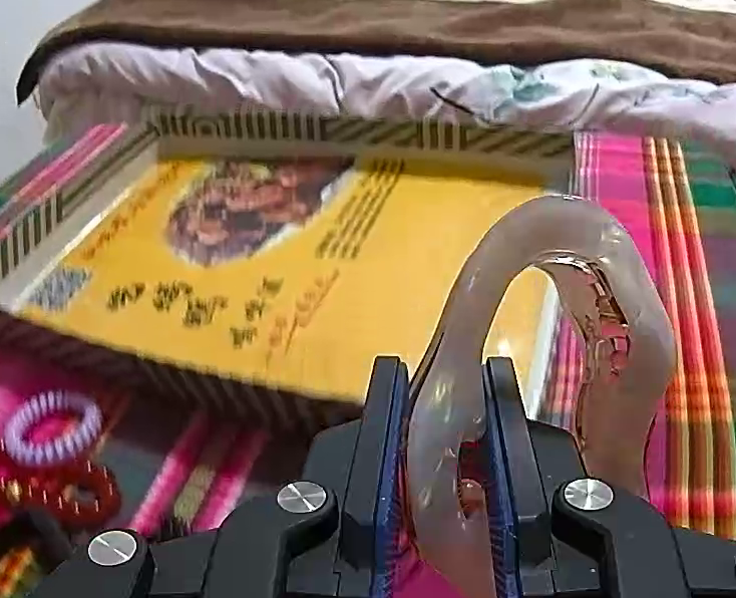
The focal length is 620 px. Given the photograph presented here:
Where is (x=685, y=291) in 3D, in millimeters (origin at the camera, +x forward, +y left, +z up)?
(295, -166, 1)

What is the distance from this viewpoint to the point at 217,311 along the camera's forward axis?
323mm

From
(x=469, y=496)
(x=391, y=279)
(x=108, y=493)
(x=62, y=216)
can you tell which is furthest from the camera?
(x=62, y=216)

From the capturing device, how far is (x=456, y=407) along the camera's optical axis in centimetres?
10.5

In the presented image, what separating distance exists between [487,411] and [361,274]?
0.234 metres

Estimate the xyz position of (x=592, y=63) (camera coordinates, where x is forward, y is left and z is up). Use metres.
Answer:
(0.653, -0.262, 0.274)

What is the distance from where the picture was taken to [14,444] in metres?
0.246

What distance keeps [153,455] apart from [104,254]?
17.1cm

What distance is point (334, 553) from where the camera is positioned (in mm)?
76

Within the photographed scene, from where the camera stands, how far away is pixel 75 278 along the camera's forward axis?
0.362 m

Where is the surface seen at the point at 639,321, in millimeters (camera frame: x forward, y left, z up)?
(111, -52, -5)

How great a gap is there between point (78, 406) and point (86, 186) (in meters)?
0.191

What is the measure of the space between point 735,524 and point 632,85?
539mm

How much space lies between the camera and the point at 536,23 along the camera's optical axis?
0.788 metres

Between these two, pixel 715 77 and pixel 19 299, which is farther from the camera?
pixel 715 77

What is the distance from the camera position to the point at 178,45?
0.815 m

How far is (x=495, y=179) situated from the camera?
392mm

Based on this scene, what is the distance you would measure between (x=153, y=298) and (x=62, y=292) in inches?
2.84

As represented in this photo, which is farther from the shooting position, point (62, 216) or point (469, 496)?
point (62, 216)

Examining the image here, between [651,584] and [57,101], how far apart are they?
1043 millimetres

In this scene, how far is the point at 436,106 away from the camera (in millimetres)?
670

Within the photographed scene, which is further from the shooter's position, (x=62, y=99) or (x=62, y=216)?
(x=62, y=99)

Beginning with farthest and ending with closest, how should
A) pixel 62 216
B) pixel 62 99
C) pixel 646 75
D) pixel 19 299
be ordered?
pixel 62 99 > pixel 646 75 > pixel 62 216 > pixel 19 299
